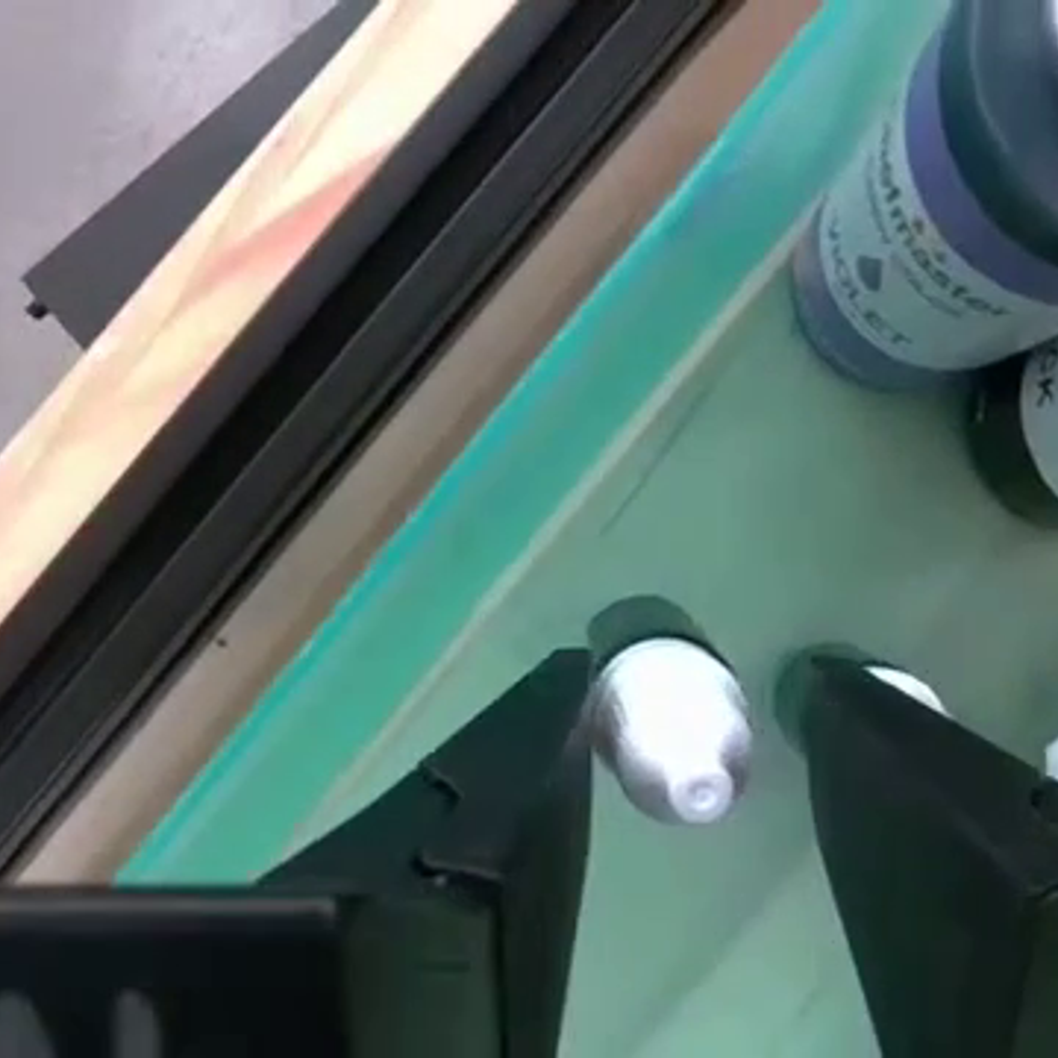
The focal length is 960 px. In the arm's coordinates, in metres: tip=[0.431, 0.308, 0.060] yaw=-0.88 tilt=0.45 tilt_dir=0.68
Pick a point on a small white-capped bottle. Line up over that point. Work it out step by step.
Small white-capped bottle: at (668, 730)
Where the gripper would land: (718, 703)
Gap right in the picture ≈ -0.006 m
Gap up in the picture ≈ -0.003 m
Picture right, in the arm's axes = (cos(yaw), sin(yaw)) = (cos(-0.88), sin(-0.88)) = (0.637, -0.771)
Picture up, in the arm's axes = (-sin(yaw), cos(yaw)) = (0.771, 0.637)
Move = gap right · picture right + gap up · picture up = -0.006 · (0.637, -0.771) + (-0.003) · (0.771, 0.637) = (-0.006, 0.003) m
New position = tip + move = (0.431, 0.308) + (-0.006, 0.003) = (0.425, 0.311) m
Distance to move = √((-0.006)² + 0.003²) = 0.007 m
Lined up already (within 0.02 m)? 0.007 < 0.02, so yes
